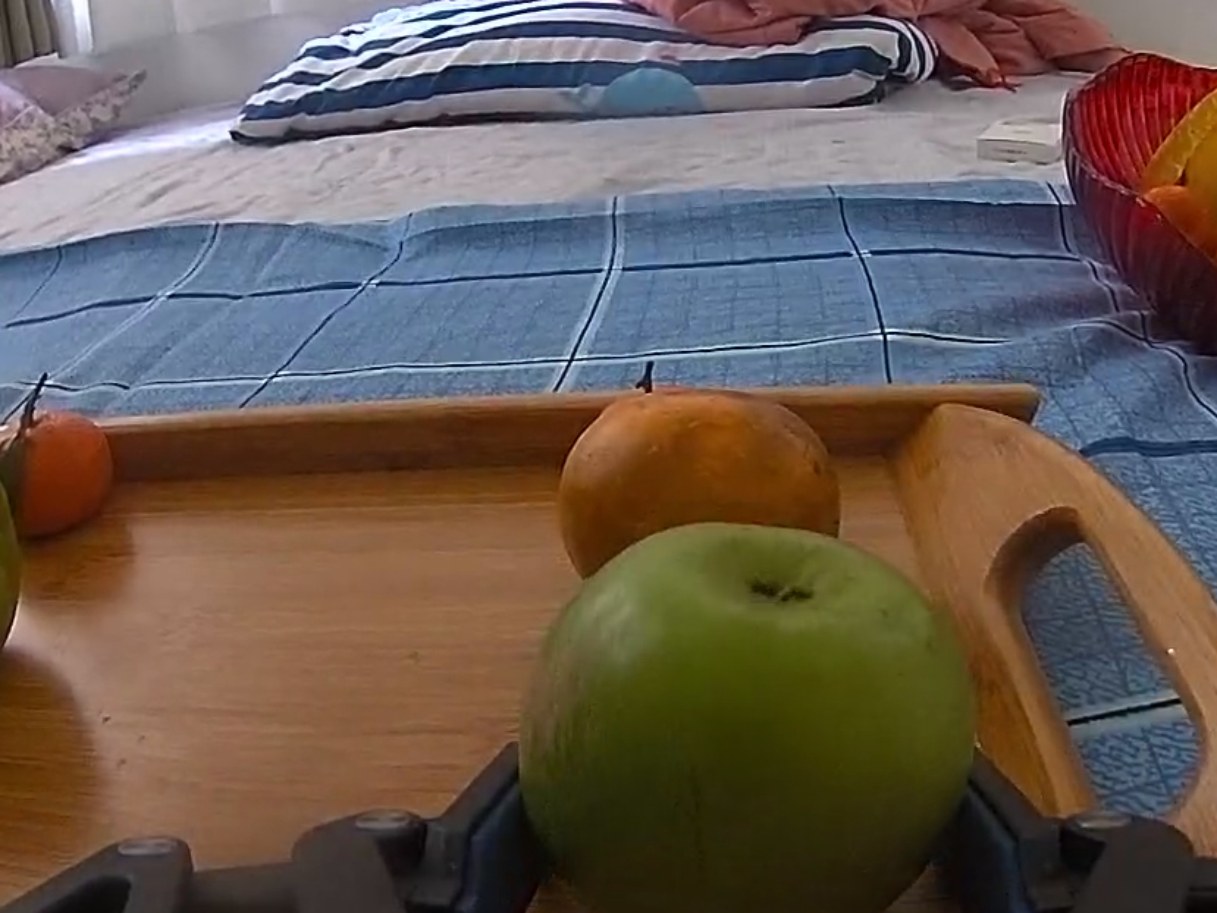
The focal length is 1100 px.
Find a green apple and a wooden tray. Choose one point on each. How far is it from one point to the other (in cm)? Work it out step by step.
Green apple: pixel (746, 744), depth ≈ 10.4 cm
Wooden tray: pixel (284, 598), depth ≈ 23.3 cm
Difference across the image ≈ 10.4 cm
Depth difference = 23.3 - 10.4 = 12.9 cm
Distance = sqrt(difference across the image^2 + depth difference^2) = sqrt(10.4^2 + 12.9^2) = 16.6 cm
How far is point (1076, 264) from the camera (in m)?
0.468
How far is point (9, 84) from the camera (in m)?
1.223
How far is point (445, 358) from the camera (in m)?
0.378
